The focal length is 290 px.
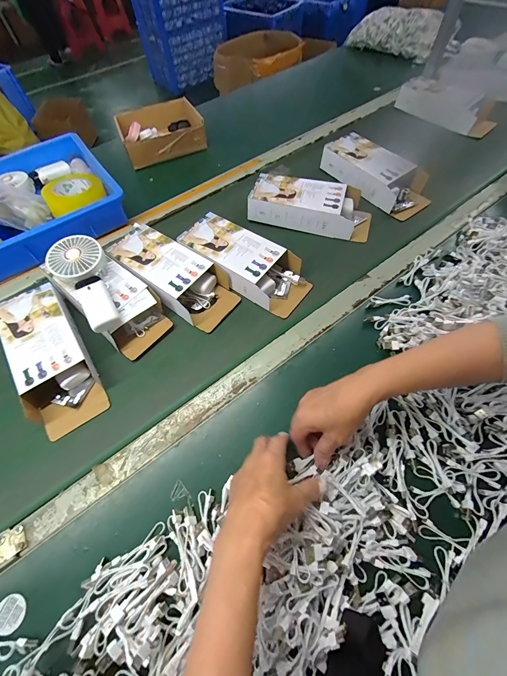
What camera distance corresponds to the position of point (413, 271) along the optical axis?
531mm

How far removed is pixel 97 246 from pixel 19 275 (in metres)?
0.22

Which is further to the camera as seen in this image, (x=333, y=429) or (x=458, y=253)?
(x=458, y=253)

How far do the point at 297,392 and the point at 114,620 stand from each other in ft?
1.07

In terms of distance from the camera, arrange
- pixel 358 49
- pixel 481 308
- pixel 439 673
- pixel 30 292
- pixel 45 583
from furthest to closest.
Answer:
pixel 358 49, pixel 30 292, pixel 481 308, pixel 45 583, pixel 439 673

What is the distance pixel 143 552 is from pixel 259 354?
29.7 cm

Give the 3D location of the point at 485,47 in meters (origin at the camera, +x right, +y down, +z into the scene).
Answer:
(0.631, -0.791, 0.800)

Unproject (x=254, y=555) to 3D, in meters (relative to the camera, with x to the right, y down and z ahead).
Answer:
(0.001, 0.176, 0.238)

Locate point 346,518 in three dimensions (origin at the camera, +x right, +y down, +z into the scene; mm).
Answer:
(109, 211, 343)

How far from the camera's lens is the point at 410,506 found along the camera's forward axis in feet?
1.17

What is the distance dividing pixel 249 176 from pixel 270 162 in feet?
0.24

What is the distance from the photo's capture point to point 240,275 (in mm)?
508

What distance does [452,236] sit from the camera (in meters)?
0.58

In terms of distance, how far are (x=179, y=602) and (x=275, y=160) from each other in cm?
85.2

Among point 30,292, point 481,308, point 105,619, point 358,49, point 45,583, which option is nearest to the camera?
point 105,619

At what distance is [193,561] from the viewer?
0.33m

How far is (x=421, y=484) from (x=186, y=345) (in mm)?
403

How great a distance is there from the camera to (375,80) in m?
1.08

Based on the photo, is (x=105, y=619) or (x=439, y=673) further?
(x=105, y=619)

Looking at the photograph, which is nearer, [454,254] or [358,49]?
[454,254]

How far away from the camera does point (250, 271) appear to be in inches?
20.03

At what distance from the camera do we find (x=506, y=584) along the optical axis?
9.43 inches

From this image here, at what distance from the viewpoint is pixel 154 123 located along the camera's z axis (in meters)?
0.84
